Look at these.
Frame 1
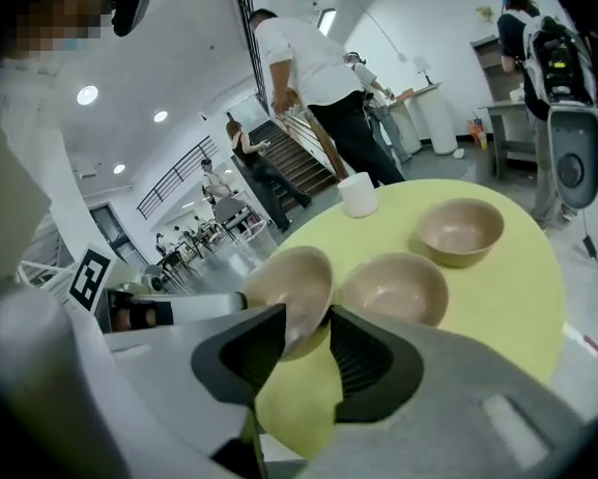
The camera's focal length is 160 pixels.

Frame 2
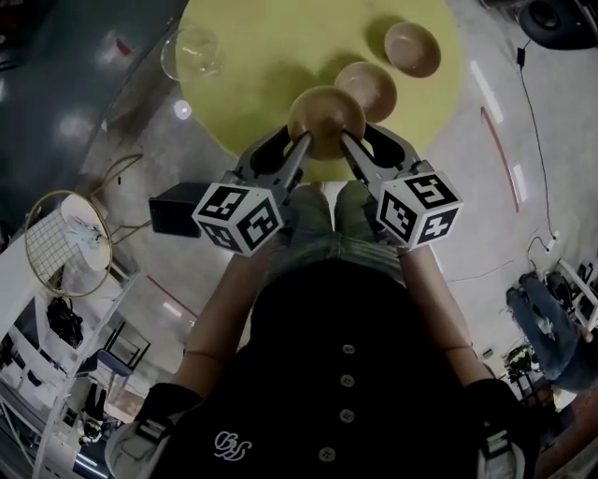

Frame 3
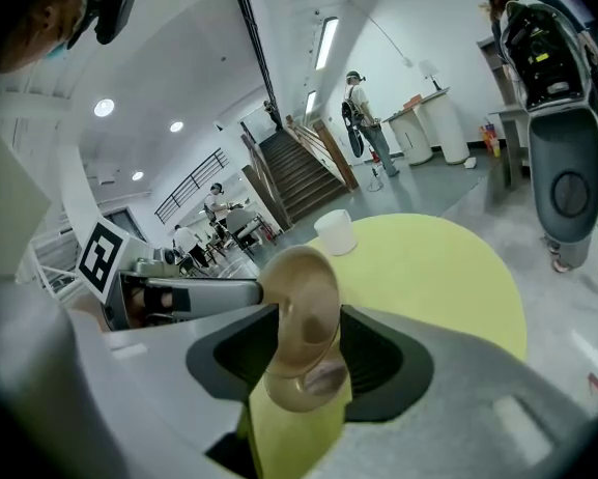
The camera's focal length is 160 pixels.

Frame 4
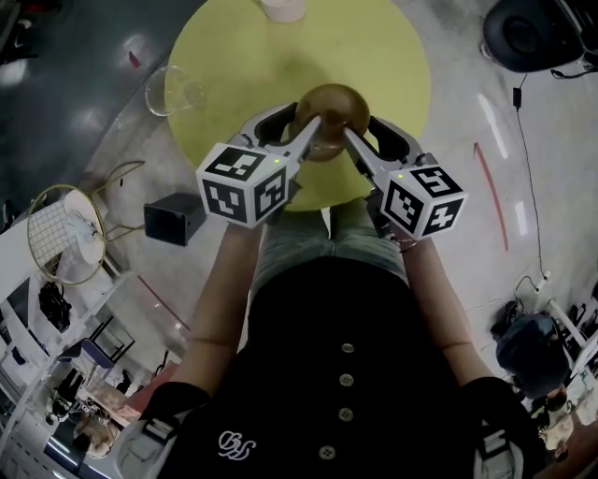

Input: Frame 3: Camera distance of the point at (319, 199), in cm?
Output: 259.0 centimeters.
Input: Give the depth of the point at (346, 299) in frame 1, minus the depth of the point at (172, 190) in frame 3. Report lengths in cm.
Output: -523.5 centimeters.
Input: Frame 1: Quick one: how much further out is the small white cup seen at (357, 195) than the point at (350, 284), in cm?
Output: 15.2 centimeters.
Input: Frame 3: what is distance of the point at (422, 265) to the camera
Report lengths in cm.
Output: 21.2 centimeters.
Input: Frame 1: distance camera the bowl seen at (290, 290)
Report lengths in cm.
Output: 15.5 centimeters.
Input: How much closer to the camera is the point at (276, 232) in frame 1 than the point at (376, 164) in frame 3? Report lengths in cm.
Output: 78.0 centimeters.
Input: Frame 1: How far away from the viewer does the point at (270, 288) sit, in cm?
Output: 15.6 centimeters.
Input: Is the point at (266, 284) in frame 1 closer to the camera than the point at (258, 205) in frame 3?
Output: Yes.
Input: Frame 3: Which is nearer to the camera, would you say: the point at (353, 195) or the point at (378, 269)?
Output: The point at (378, 269).
